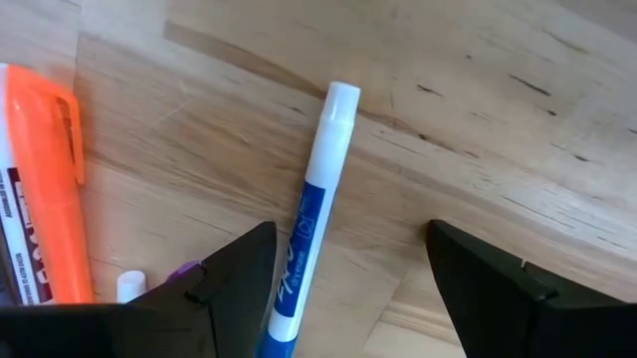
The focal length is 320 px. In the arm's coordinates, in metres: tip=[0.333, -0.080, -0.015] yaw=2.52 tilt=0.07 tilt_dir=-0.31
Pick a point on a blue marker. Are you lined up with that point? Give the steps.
Blue marker: at (306, 224)
Going straight down, the gripper lands at: (355, 234)
Offset right in the picture ≈ -0.015 m
Offset up in the picture ≈ 0.012 m
Picture right, in the arm's axes = (cos(yaw), sin(yaw)) = (cos(2.52), sin(2.52)) = (-0.813, 0.582)
Picture up, in the arm's axes = (-sin(yaw), cos(yaw)) = (-0.582, -0.813)
Move = offset right * picture right + offset up * picture up = -0.015 * (-0.813, 0.582) + 0.012 * (-0.582, -0.813) = (0.005, -0.018) m
Target = tip + move = (0.333, -0.080) + (0.005, -0.018) = (0.338, -0.098) m
Distance to move = sqrt(0.005^2 + (-0.018)^2) = 0.019 m
Lined up (within 0.02 m)? 0.019 < 0.02, so yes
